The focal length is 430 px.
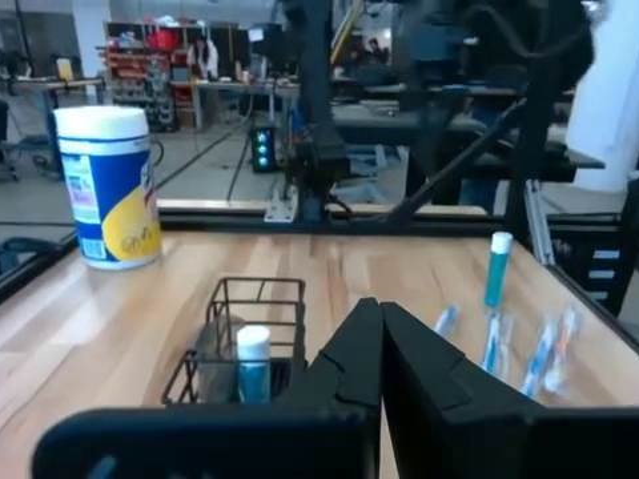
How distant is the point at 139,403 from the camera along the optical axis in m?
0.405

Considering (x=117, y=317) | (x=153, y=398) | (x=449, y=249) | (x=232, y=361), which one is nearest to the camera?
(x=232, y=361)

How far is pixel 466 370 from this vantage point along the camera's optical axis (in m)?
0.069

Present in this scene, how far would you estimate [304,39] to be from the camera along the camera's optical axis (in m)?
0.651

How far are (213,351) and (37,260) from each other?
1.539 ft

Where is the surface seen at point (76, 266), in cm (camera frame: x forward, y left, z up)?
(67.0, 36.9, -4.2)

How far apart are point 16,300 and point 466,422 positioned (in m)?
0.666

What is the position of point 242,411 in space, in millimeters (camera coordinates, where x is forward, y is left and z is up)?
(36, 6, -14)

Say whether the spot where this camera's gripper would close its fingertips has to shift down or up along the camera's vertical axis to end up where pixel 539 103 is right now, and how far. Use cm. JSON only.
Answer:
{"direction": "up", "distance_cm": 24.6}

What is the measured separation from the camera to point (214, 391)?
12.09 inches

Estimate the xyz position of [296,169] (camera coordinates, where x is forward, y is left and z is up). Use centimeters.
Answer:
(73.8, 3.9, 11.8)

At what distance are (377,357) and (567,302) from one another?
24.49 inches

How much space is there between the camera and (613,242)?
31.97 inches

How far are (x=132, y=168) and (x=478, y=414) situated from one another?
637 mm

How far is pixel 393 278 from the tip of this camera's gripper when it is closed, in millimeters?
553

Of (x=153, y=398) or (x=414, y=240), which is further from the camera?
(x=414, y=240)

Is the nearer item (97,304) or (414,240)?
(97,304)

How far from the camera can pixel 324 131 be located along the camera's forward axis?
70.1 centimetres

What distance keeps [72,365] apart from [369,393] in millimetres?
484

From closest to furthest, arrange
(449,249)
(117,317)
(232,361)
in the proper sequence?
(232,361) → (117,317) → (449,249)

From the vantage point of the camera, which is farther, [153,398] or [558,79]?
[558,79]

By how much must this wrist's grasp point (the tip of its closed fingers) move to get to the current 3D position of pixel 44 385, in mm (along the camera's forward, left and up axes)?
(318, 282, -121)

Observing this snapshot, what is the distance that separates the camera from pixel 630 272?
833 mm

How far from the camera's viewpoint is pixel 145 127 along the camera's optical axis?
24.89 inches

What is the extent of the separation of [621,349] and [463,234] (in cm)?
37.3

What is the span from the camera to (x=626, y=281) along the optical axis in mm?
841

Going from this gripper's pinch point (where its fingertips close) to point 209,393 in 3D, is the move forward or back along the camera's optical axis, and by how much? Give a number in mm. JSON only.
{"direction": "forward", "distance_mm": 199}
